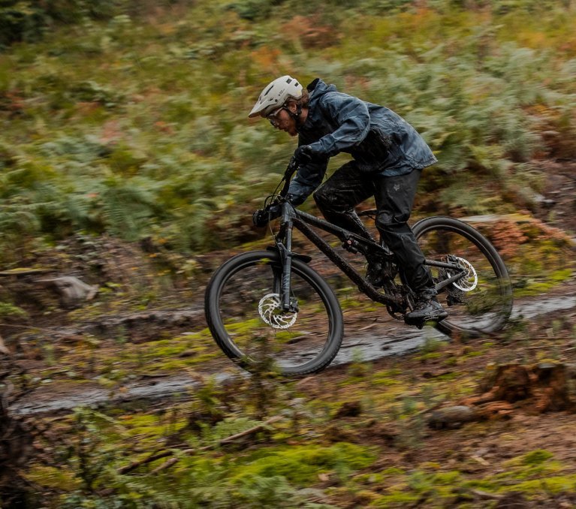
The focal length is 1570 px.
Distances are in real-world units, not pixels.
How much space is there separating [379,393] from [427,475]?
2851 mm

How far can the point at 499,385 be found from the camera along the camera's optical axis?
9.84 metres

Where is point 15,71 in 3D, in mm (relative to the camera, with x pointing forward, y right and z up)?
(27250, -4743, 3181)

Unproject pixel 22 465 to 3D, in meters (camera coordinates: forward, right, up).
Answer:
(8.44, -1.43, -1.14)

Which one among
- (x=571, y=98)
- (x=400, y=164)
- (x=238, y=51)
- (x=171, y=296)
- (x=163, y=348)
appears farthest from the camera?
(x=238, y=51)

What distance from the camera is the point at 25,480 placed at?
843 centimetres

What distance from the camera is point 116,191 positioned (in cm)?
1950

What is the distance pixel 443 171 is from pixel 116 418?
366 inches

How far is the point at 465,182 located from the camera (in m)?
19.6

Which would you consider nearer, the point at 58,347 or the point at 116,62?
the point at 58,347

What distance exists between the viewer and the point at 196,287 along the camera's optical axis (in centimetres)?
1755

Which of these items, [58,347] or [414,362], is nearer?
[414,362]

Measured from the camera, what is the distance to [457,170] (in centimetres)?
1955

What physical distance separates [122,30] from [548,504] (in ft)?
78.9

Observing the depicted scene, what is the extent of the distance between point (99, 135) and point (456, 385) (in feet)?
43.8

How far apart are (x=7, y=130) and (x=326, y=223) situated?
12.4 meters

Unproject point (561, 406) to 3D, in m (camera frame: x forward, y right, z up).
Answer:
(9.42, 1.64, -0.91)

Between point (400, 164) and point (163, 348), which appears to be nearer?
point (400, 164)

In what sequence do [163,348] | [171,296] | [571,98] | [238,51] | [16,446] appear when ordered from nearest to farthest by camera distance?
[16,446] < [163,348] < [171,296] < [571,98] < [238,51]

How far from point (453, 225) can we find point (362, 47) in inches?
530

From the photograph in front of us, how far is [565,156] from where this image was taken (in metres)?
21.3

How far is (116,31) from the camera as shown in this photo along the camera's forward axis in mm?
30031

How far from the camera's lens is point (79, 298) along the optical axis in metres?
17.1
